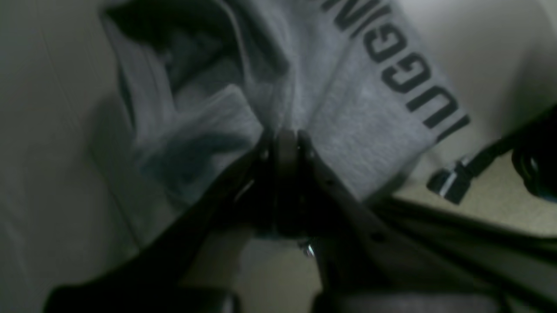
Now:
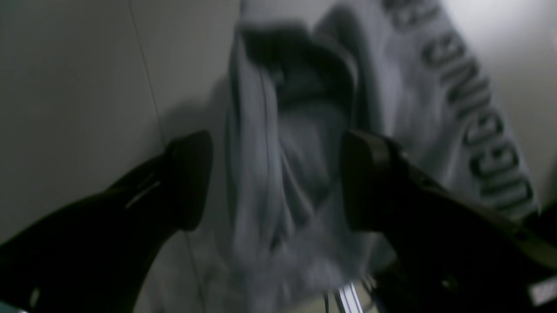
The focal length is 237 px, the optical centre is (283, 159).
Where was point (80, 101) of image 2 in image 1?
[14, 133]
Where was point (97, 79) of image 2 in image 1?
[23, 109]
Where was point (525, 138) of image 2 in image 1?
[462, 67]
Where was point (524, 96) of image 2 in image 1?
[454, 19]
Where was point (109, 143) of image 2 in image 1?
[47, 167]
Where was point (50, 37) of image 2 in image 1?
out of view
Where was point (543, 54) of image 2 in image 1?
out of view
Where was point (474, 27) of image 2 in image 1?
out of view
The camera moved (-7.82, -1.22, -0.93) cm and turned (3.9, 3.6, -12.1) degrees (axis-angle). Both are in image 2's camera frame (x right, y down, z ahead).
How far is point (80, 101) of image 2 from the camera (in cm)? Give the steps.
In image 1: (14, 133)
Lens distortion: too large to triangulate
Depth: about 22.7 cm
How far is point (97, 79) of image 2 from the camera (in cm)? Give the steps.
In image 1: (23, 109)
Lens distortion: too large to triangulate
Depth: about 22.9 cm
